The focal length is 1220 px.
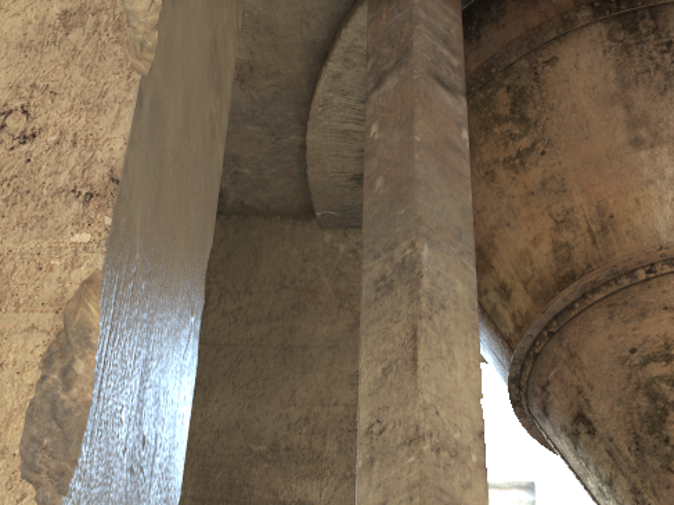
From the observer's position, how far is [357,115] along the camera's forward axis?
264 inches

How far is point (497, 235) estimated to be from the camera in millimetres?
5947

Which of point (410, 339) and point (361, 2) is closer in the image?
point (410, 339)

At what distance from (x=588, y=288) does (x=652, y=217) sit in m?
0.43

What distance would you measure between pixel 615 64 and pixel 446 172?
4.33 feet

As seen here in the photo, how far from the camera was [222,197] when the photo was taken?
736cm

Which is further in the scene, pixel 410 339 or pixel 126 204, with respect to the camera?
pixel 410 339

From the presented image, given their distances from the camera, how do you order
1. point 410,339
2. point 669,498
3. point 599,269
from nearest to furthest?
point 410,339
point 669,498
point 599,269

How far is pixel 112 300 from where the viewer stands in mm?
2561

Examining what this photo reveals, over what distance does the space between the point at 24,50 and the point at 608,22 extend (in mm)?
3461

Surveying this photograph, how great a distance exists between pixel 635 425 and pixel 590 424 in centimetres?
27

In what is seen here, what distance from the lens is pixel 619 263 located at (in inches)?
213

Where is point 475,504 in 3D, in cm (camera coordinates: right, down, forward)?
(44, 81, 385)

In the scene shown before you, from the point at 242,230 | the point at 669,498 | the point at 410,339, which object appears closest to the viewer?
the point at 410,339

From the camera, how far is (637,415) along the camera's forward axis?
5.27m

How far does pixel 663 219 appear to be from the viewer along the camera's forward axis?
17.6 feet

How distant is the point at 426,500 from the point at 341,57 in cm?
325

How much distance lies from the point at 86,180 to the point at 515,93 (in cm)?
360

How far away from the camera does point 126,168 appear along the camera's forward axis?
270 cm

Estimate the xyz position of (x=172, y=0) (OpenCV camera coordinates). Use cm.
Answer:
(-43, -66, 328)

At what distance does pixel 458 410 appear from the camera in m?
4.05

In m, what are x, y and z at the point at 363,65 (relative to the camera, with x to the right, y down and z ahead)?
(0.14, -0.97, 6.44)
